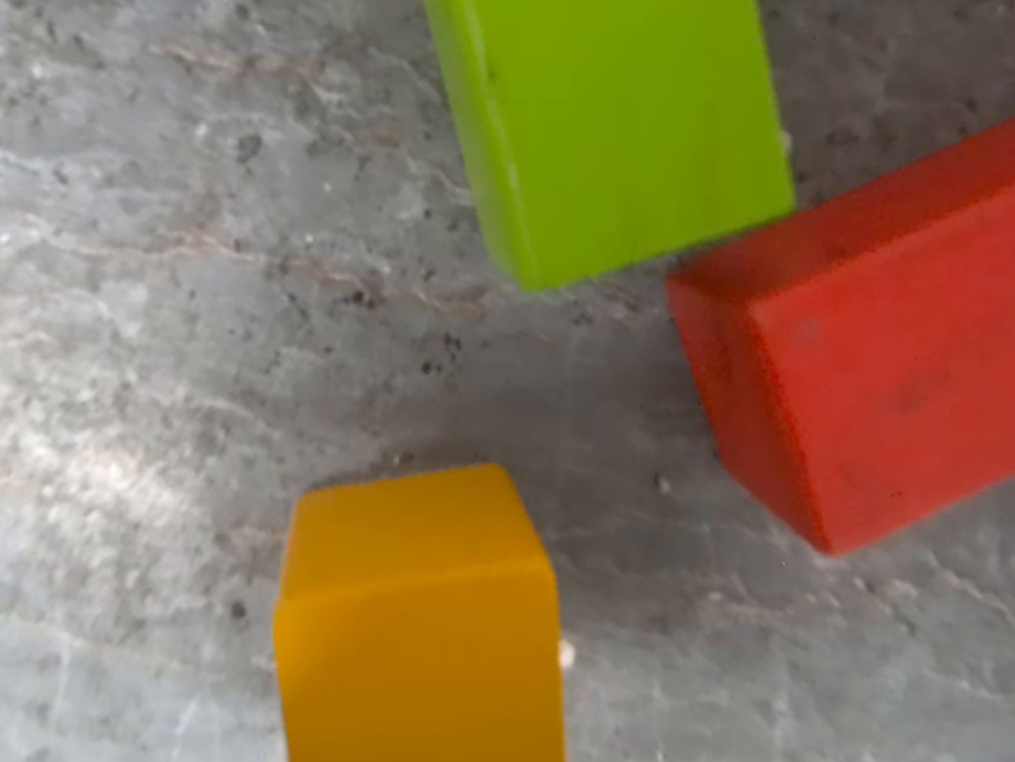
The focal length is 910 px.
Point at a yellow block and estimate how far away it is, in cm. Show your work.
Position in the image: (415, 602)
Edges: (279, 683), (559, 644)
Size in the image = √((559 - 279)² + (683 - 644)²) = 283 px
Physical size ≈ 2.9 cm
Depth = focal length · physical size / size in the image = 910 · 2.9 / 283 = 9.3 cm
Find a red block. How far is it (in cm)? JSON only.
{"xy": [984, 309], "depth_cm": 9.8}
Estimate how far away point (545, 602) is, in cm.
9.6
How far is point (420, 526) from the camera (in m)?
0.106
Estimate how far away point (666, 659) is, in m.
0.132
